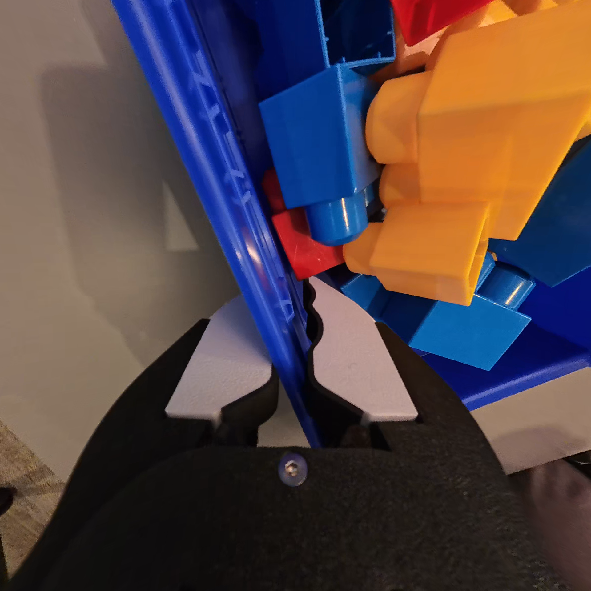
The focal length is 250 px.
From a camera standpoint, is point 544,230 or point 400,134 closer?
point 400,134

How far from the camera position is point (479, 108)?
0.068 m

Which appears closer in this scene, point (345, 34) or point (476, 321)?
point (345, 34)

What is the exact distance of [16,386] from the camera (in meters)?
0.171

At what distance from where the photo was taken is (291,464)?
5.2cm

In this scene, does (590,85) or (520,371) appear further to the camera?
(520,371)

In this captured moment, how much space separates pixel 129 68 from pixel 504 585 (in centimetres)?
20.4

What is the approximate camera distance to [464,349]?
129 millimetres

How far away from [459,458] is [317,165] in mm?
93

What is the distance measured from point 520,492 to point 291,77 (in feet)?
1.685

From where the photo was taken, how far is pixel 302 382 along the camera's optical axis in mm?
86

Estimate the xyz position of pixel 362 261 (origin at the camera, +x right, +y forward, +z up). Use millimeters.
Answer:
(30, 111, 15)

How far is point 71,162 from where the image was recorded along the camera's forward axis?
12.8cm

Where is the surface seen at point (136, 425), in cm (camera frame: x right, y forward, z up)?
(-3.9, 6.0, -3.1)

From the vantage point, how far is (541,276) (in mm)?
121

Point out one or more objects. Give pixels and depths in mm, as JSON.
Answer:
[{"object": "blue bin", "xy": [204, 134], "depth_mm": 61}]

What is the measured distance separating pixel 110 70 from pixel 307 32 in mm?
103

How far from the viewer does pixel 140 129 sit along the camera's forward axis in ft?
0.418
